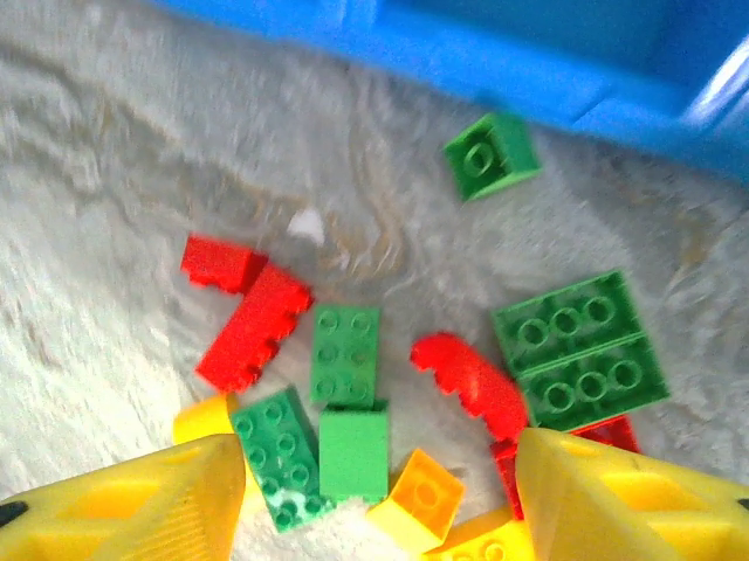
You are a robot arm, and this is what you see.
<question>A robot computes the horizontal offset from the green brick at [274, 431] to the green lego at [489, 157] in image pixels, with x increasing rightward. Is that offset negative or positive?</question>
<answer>Positive.</answer>
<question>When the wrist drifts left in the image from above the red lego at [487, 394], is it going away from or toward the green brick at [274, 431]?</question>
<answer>Toward.</answer>
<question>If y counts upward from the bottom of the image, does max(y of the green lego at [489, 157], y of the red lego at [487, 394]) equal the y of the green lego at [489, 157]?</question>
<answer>Yes.</answer>
